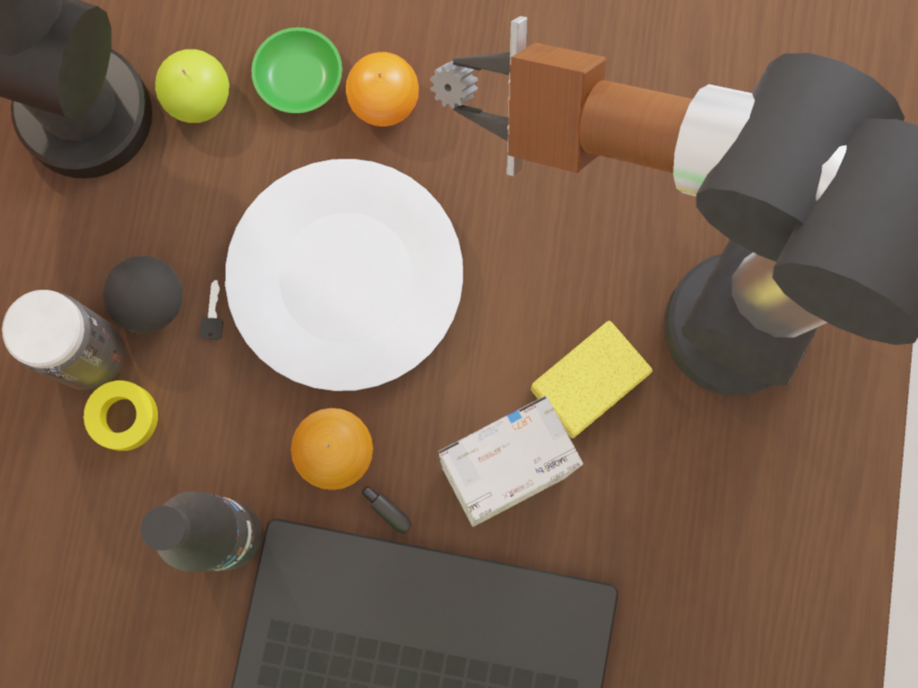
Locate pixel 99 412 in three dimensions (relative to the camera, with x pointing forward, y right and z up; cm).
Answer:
(105.8, -31.0, -5.9)

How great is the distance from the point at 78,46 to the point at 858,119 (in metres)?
0.577

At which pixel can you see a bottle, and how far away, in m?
[203, 532], 0.885 m

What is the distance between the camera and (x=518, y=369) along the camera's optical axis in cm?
108.3

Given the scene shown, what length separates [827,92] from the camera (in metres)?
0.743

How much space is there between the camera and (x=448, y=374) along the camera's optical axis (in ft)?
3.552

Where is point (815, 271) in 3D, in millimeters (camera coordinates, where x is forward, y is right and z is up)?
(711, 206, 42)

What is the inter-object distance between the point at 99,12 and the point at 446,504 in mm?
493

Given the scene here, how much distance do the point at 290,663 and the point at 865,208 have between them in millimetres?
604

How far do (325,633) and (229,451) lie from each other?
178 mm

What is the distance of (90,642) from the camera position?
1044mm

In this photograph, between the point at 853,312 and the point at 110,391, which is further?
the point at 110,391

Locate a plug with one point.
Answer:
(387, 511)

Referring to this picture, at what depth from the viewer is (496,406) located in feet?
3.536

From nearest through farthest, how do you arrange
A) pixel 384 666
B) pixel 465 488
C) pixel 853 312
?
pixel 853 312 → pixel 465 488 → pixel 384 666

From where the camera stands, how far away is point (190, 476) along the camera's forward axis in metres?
1.068

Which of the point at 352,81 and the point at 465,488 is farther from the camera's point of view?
the point at 352,81

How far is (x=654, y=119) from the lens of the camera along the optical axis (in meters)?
0.802

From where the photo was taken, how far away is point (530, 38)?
1137 millimetres
